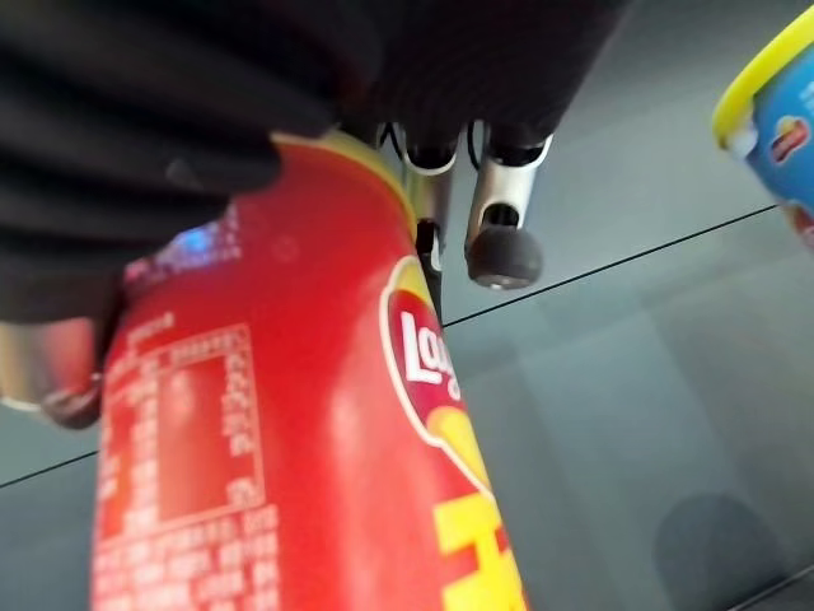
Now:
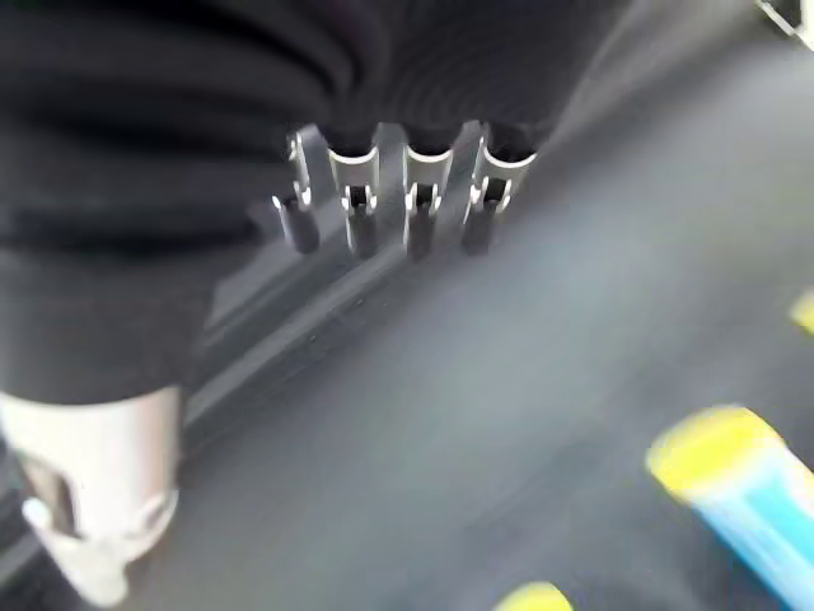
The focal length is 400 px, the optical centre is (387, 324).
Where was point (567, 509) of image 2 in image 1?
[489, 371]
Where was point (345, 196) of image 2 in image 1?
moved
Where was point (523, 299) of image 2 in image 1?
hidden
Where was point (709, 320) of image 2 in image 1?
[747, 222]
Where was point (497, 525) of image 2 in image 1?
hidden
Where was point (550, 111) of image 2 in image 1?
on the gripper
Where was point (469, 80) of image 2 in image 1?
on the gripper
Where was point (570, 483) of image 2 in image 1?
[504, 342]
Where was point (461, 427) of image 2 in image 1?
hidden
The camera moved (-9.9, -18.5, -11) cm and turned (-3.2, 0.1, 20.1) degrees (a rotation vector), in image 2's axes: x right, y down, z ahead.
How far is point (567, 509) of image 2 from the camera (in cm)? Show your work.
Match in image 1: (489, 371)
Lens distortion: small
Corrected for the turn = (489, 371) rotated by (3.2, -0.1, -20.1) degrees = (494, 311)
Shift in y = 311 - 509 = -198 px
Pixels from centre = 311 - 324 = -13 px
Depth = (focal length * move down - pixels from centre * move ahead) / shift = (400 * (-18.5) - (-13) * (-11)) / (-198) = (-7400 - 143) / (-198) = -7543 / (-198) = 38.1 cm
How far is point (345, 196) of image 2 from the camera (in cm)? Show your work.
Match in image 1: it moved, so can't triangulate
Depth: about 15.5 cm
